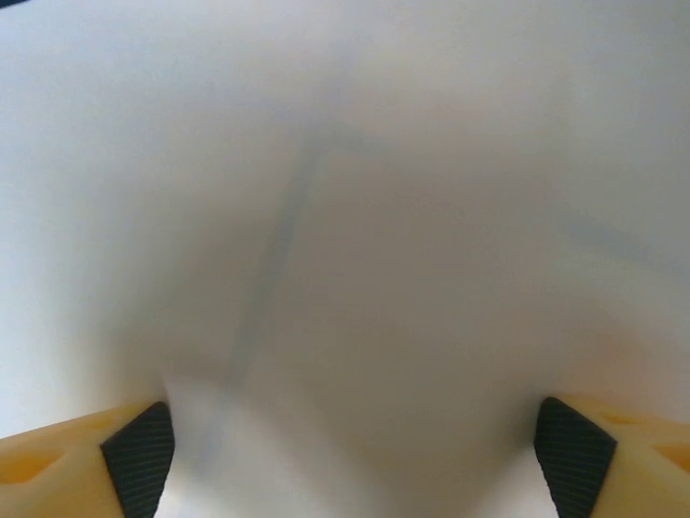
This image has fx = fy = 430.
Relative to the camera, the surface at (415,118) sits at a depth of 7.6 cm.
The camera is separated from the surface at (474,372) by 8.8 cm.
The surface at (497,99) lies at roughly 7.4 cm from the camera.
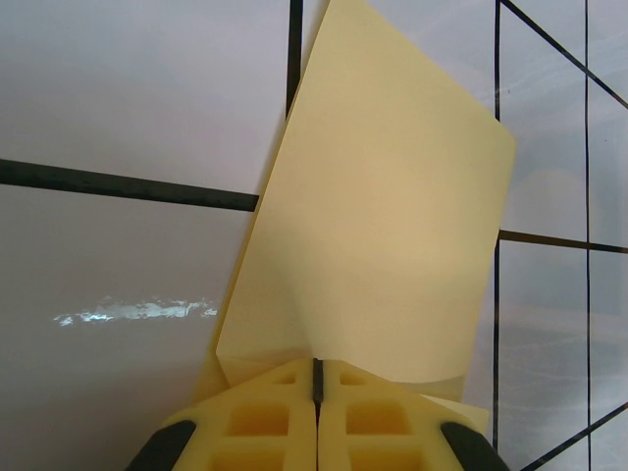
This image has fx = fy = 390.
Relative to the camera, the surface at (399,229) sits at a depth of 11.8 cm.
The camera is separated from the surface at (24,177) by 6.4 cm.
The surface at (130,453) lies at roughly 7.2 cm from the camera.
